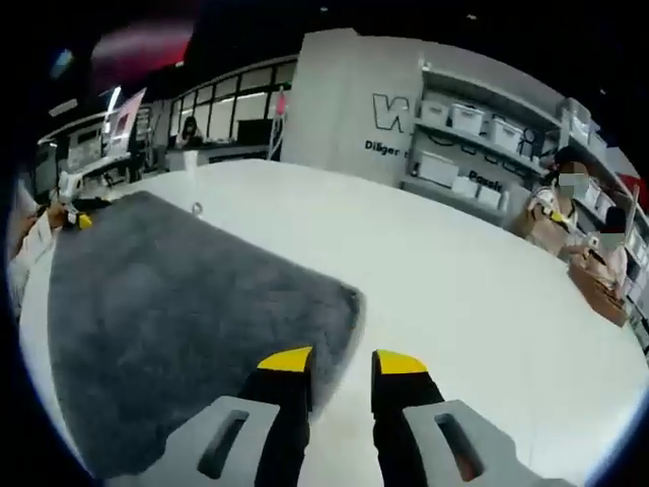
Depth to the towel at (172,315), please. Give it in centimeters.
About 15.0 centimeters.

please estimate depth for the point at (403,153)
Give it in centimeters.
About 224.0 centimeters.

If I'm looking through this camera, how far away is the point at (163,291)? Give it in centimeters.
About 16.9 centimeters.

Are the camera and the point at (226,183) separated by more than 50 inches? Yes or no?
No.

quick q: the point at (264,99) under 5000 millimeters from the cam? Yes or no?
Yes.

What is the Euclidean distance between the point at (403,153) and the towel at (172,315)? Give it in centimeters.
About 259.2 centimeters.

